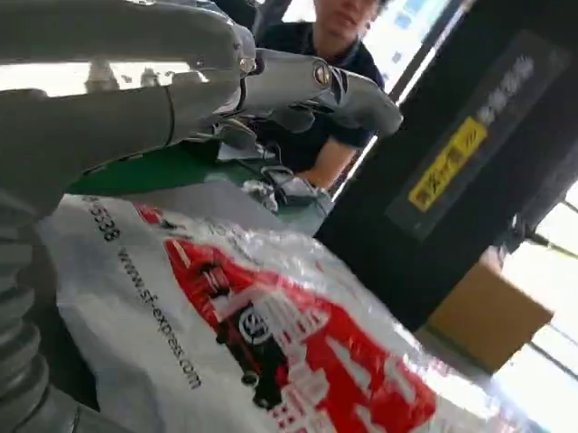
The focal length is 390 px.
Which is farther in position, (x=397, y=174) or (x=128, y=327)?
(x=397, y=174)

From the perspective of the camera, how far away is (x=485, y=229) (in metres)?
0.366

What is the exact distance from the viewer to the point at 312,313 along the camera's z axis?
18.5cm

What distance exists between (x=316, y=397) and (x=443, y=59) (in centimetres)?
33.0

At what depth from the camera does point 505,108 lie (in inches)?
13.57

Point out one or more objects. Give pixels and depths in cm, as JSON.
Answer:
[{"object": "parcel", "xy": [258, 335], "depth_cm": 17.9}]

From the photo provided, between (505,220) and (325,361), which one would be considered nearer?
(325,361)

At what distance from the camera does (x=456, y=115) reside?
0.362 m

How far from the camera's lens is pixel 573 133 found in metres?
0.326

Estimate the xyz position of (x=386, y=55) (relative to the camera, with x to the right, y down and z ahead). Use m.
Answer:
(0.683, -1.132, 2.686)

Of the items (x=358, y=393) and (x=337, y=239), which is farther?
(x=337, y=239)

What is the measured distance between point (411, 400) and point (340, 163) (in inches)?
37.12

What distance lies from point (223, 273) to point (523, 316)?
475mm

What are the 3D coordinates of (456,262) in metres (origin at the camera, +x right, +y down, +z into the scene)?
(0.169, 0.047, 0.382)

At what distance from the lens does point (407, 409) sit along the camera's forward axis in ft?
0.523

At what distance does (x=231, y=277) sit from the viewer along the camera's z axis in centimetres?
19.7

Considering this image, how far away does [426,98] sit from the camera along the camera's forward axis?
1.217 feet
